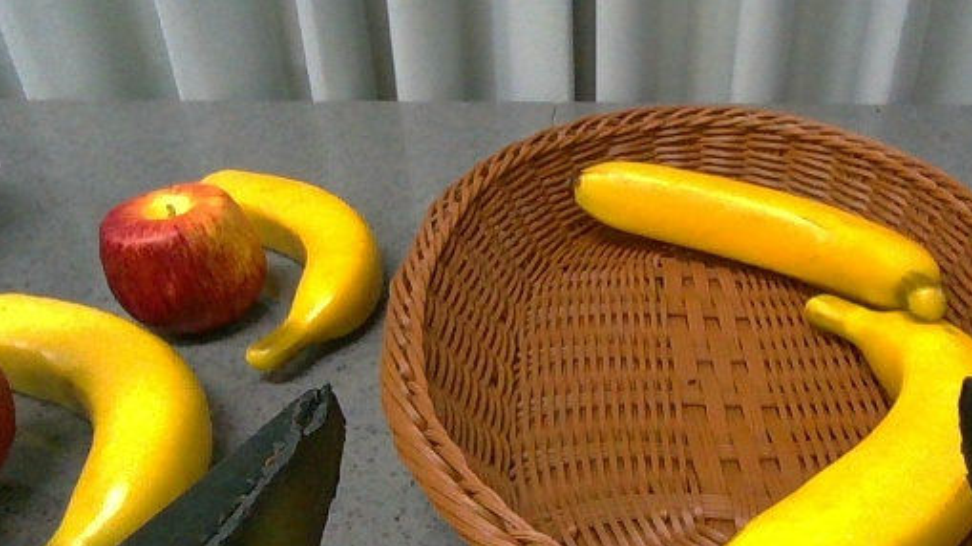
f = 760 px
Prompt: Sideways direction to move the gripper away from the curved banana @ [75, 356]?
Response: right

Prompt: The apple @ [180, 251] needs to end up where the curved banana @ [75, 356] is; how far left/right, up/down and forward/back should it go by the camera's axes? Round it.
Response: 2 cm left, 4 cm down and 4 cm back

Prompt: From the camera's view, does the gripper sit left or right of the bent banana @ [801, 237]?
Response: left

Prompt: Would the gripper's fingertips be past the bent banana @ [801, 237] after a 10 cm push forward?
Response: no

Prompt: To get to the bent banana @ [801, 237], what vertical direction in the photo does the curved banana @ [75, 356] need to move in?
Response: up

